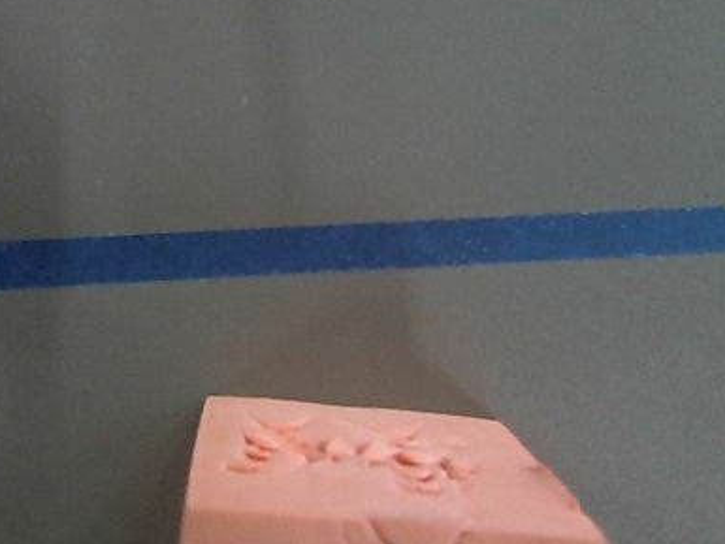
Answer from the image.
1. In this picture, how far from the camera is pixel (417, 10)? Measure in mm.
175 millimeters
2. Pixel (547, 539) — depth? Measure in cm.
12.8 centimeters
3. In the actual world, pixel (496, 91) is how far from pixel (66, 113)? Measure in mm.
87 millimeters
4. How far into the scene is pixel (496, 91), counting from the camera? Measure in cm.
17.9 centimeters
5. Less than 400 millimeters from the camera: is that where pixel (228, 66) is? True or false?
true
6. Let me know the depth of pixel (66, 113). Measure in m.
0.169 meters
